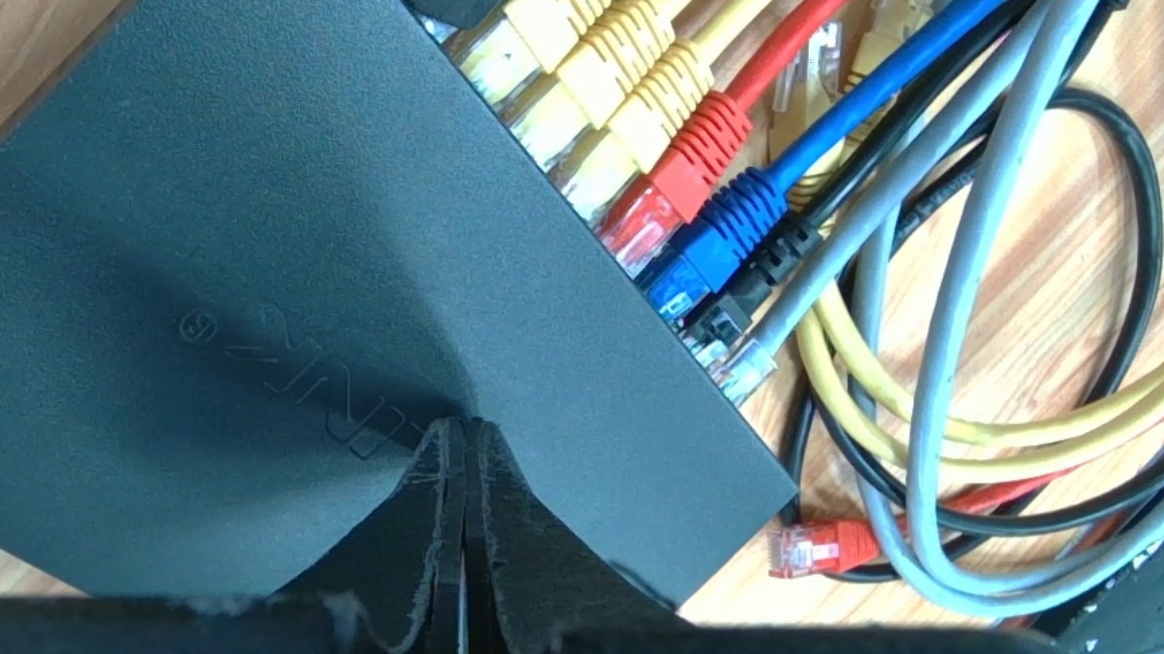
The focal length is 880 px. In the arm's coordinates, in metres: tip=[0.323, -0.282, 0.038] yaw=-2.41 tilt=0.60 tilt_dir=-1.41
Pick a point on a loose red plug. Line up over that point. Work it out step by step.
Loose red plug: at (820, 545)
Going straight down, the gripper lands at: (417, 381)
Offset right in the picture ~ 0.103 m
Offset up in the picture ~ -0.057 m
Picture right, in the arm's axes = (cos(yaw), sin(yaw)) = (cos(-2.41), sin(-2.41)) = (-0.744, -0.668)
Picture up, in the arm's axes = (-sin(yaw), cos(yaw)) = (0.668, -0.744)
Move = offset right * picture right + offset up * picture up = 0.103 * (-0.744, -0.668) + (-0.057) * (0.668, -0.744) = (-0.115, -0.026) m
New position = tip + move = (0.323, -0.282) + (-0.115, -0.026) = (0.208, -0.308) m
Length of the move = sqrt((-0.115)**2 + (-0.026)**2) = 0.118 m
Lined up to begin with (within 0.02 m)? 0.118 >= 0.02, so no
